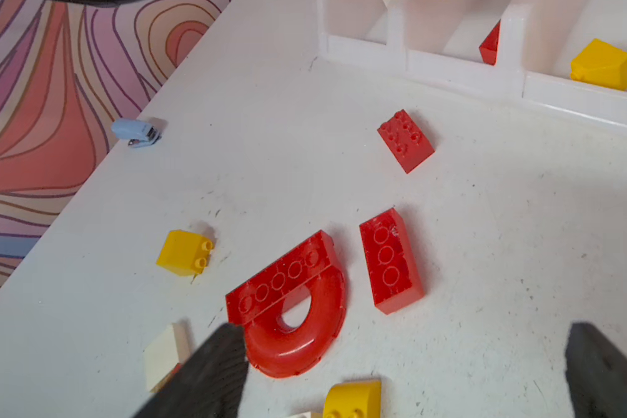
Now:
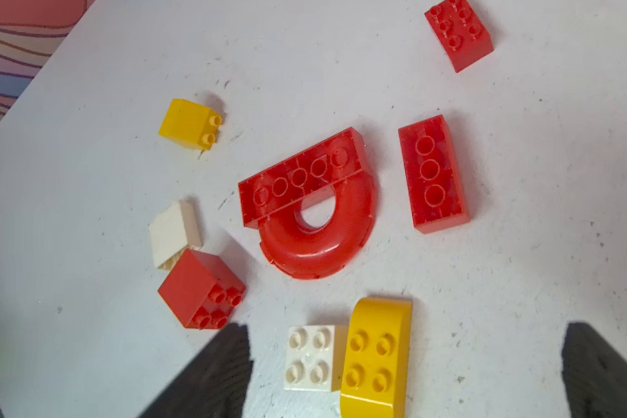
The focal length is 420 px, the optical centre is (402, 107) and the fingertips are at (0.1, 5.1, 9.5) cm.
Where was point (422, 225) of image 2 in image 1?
[381, 303]
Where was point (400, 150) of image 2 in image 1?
[362, 242]
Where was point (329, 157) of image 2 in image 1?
[303, 259]
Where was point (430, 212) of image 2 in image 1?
[388, 291]
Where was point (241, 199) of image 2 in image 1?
[228, 309]
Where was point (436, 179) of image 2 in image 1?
[392, 261]
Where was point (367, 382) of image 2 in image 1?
out of view
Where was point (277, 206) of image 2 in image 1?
[259, 310]
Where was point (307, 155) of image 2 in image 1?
[285, 260]
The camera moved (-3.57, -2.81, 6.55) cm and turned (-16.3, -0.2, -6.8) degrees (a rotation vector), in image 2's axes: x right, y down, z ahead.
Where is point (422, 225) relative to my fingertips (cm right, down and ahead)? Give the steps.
Match in image 1: (381, 303)
Lens distortion: small, but non-square pixels can throw off triangulation
Depth by eye ≈ 25.5 cm
Right of the camera ≈ 1.2 cm
Down from the camera ≈ 6.7 cm
From the fingertips = (right, down, depth) − fingertips = (1.2, 6.7, 25.5) − (0.1, 5.1, 9.5) = (1.1, 1.6, 16.0) cm
Would the fingertips close on that exact spot? no
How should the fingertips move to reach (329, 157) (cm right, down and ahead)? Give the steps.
Match in image 1: (303, 259)
Lens distortion: small, but non-square pixels can throw off triangulation
Depth by eye ≈ 30.4 cm
Right of the camera ≈ -5.3 cm
Down from the camera ≈ 3.4 cm
From the fingertips = (right, down, depth) − fingertips = (-5.3, 3.4, 30.4) − (0.1, 5.1, 9.5) = (-5.4, -1.7, 20.9) cm
Would the fingertips close on that exact spot? no
